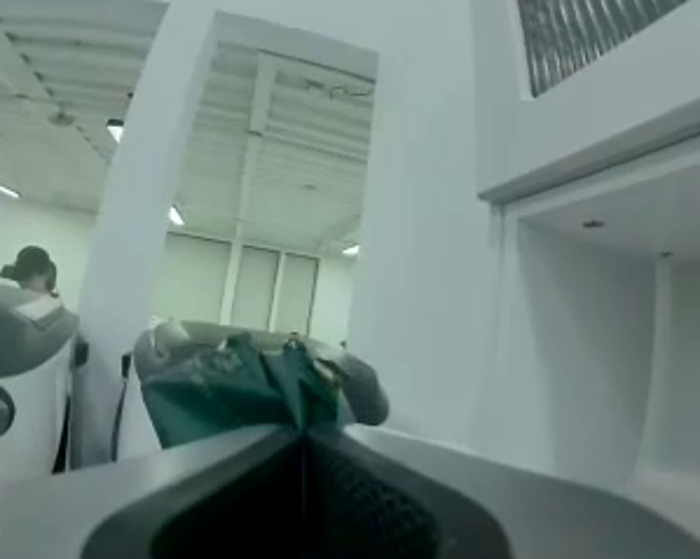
What depth does the camera see pixel [165, 26] at (meters)?
Answer:
Seen from the camera, pixel [165, 26] lies at a depth of 1.139 m.
does the camera sit more than 0.28 m from pixel [17, 454]
(Y/N)
Answer:
Y
What's the distance to pixel [469, 97] from the camera position (meters)?
Answer:
As far as I can tell, pixel [469, 97] is 0.788 m from the camera.
